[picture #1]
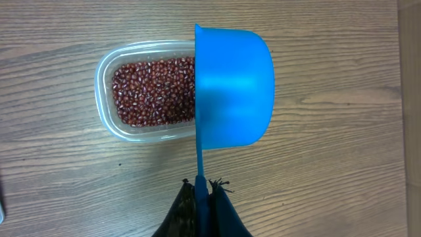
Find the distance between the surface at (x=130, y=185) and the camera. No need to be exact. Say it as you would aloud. Thirty-three centimetres.
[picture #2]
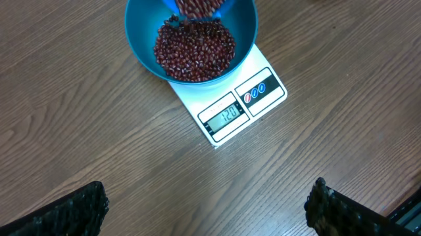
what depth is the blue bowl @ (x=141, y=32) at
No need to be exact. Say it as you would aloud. Thirty centimetres.
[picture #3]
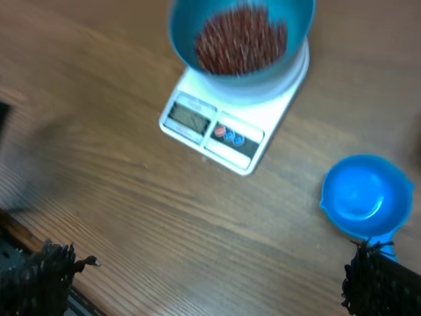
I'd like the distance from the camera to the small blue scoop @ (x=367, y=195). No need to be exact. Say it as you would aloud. Thirty-four centimetres.
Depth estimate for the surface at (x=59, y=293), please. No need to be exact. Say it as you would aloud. Nine centimetres.
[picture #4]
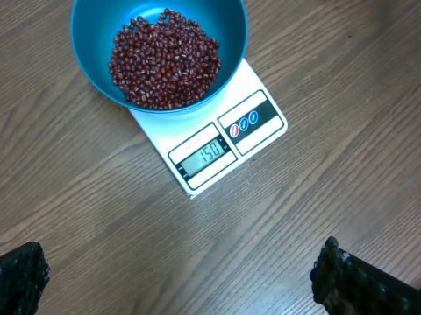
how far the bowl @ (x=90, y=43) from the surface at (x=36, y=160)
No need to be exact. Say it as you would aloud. Sixteen centimetres.
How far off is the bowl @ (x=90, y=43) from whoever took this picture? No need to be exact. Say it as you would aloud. Twenty-eight centimetres.
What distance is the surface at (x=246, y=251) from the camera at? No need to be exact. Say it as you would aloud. Thirty-six centimetres.
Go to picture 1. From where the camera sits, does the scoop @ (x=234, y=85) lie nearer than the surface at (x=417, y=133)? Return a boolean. True
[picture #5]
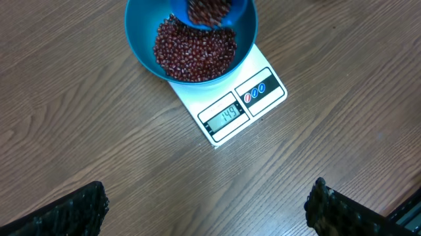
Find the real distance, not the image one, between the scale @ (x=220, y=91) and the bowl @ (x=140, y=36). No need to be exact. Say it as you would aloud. Fourteen centimetres.
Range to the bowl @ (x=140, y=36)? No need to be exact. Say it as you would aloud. Twenty-nine centimetres.
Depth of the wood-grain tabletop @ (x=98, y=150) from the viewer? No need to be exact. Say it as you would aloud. Thirty-five centimetres.
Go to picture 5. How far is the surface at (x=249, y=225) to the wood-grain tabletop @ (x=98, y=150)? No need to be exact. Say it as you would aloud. Twenty-eight centimetres.
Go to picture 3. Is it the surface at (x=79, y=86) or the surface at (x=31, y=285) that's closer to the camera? The surface at (x=31, y=285).
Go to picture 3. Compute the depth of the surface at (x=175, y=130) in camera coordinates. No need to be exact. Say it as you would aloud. Forty-one centimetres.
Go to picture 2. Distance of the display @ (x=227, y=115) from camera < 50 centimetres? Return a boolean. True
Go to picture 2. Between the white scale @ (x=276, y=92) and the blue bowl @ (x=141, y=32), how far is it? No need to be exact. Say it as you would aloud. Twenty-three centimetres.
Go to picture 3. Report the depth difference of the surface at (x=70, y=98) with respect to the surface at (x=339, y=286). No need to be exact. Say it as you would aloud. Sixteen centimetres.
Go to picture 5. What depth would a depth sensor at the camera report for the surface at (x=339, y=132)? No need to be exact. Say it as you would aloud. Thirty-seven centimetres.
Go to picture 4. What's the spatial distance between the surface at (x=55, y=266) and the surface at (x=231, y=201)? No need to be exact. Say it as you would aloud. Twenty-three centimetres.
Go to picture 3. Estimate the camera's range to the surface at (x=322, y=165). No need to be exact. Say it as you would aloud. Thirty-six centimetres.
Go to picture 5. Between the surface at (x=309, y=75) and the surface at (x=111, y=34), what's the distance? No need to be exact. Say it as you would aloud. Thirty-six centimetres.
